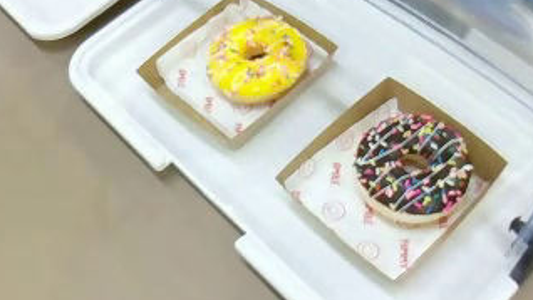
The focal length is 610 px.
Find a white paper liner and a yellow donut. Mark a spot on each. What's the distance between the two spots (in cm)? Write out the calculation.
White paper liner: at (326, 183), depth ≈ 49.9 cm
Yellow donut: at (258, 59), depth ≈ 53.9 cm
Offset in the image plane ≈ 12.4 cm
Depth offset = 53.9 - 49.9 = 4.0 cm
Straight-line distance = √(offset in the image plane² + depth offset²) = √(12.4² + 4.0²) = 13.0 cm
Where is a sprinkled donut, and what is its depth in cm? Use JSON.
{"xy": [411, 163], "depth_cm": 46.9}
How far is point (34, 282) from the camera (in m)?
0.511
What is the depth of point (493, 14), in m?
0.332
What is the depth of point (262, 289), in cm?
47.2
